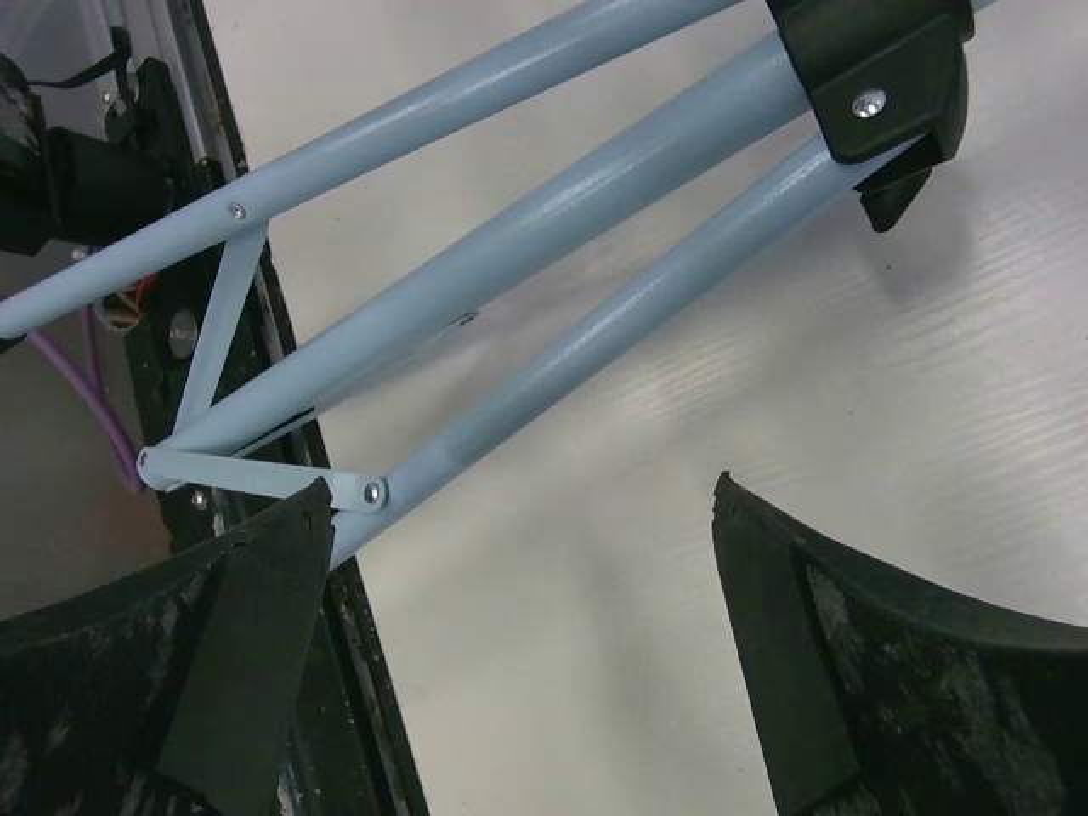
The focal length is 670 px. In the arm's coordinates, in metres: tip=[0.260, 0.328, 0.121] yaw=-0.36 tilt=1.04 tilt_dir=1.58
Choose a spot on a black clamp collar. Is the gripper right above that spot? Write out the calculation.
Black clamp collar: pixel (878, 63)
Where the gripper would land: (687, 480)
Error right in the image ≈ 0.075 m
Error up in the image ≈ 0.085 m
Image right, in the arm's axes = (cos(yaw), sin(yaw)) = (cos(-0.36), sin(-0.36)) = (0.936, -0.352)
Image up, in the arm's axes = (-sin(yaw), cos(yaw)) = (0.352, 0.936)
Move = error right × image right + error up × image up = 0.075 × (0.936, -0.352) + 0.085 × (0.352, 0.936) = (0.100, 0.053) m
New position = tip + move = (0.260, 0.328) + (0.100, 0.053) = (0.360, 0.381) m
Length of the move = √(0.100² + 0.053²) = 0.113 m
Lined up (within 0.02 m)? 0.113 ≥ 0.02, so no
